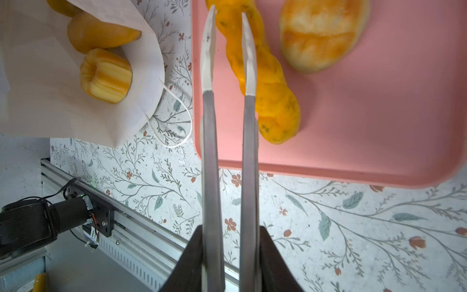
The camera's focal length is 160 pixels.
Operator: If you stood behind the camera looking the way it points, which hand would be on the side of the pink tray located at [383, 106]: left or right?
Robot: right
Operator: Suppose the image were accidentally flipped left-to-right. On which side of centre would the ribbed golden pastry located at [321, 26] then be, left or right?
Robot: left
